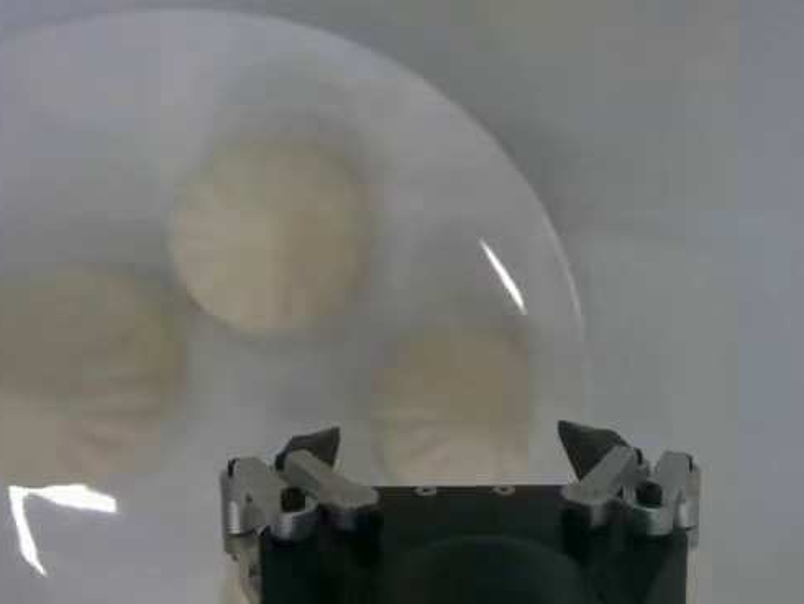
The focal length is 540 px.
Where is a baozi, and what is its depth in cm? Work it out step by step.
Location: (453, 402)
Edge pixels: (374, 405), (530, 405)
Size in pixels = 530 - 374 = 156 px
Physical size ≈ 8.0 cm
Distance from the camera = focal length · physical size / size in pixels = 540 · 8.0 / 156 = 27.7 cm
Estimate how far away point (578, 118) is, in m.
0.299
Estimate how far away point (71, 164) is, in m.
0.206
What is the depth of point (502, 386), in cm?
27.2
